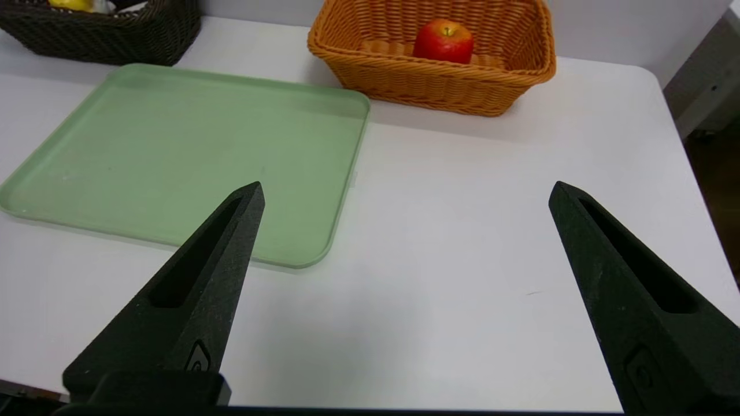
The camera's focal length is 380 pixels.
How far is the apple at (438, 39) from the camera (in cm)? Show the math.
Actual size ≈ 7.2 cm
Endpoints: (416, 36), (473, 44)
Size in the image = √((473 − 416)² + (44 − 36)²) = 58 px
Depth = focal length × actual size / size in the image = 380 × 7.2 / 58 = 47.2 cm
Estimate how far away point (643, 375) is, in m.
0.07
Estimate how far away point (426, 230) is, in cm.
39.7
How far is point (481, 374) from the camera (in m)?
0.32
